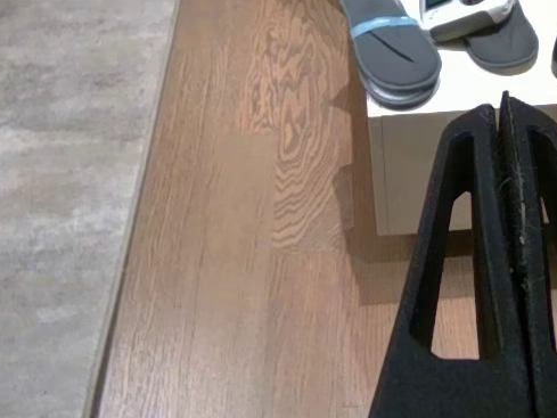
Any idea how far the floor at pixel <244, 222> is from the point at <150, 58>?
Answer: 0.54 m
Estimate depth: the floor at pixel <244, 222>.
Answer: 1.45 m
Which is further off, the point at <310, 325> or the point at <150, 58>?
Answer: the point at <150, 58>
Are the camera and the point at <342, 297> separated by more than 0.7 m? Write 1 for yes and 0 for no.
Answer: 1
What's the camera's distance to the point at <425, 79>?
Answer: 1.02 m
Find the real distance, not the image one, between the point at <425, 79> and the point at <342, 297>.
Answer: 0.46 m
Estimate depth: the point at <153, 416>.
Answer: 1.24 m
